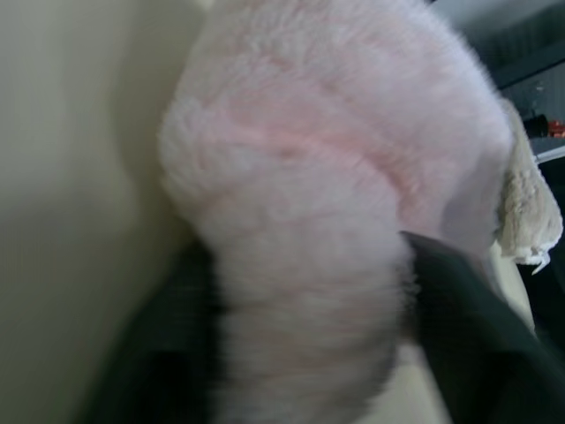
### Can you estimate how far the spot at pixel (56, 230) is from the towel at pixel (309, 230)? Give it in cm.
Approximately 5.2 centimetres.

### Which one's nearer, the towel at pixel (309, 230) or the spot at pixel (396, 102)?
The towel at pixel (309, 230).

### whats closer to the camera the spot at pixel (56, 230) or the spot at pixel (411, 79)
The spot at pixel (56, 230).

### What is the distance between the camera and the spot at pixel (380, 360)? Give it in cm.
Approximately 7.1 centimetres.

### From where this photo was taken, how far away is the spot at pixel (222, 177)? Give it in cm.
Approximately 7.3 centimetres.

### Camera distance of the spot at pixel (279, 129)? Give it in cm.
Approximately 7.7 centimetres.

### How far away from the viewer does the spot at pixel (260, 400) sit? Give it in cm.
Approximately 6.8 centimetres.

